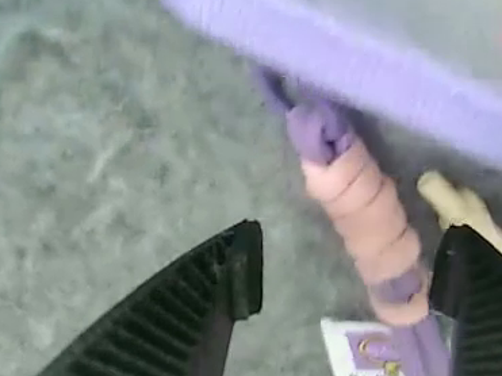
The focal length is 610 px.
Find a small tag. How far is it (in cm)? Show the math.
Position in the image: (360, 348)
Edge pixels: (333, 370), (397, 353)
Apparent span = √((397 − 333)² + (370 − 353)²) = 66 px
Actual span ≈ 1.8 cm
Depth = focal length × actual span ÷ apparent span = 610 × 1.8 ÷ 66 = 16.6 cm
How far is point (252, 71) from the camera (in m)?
0.132
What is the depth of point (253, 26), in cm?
8.9
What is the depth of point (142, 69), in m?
0.132
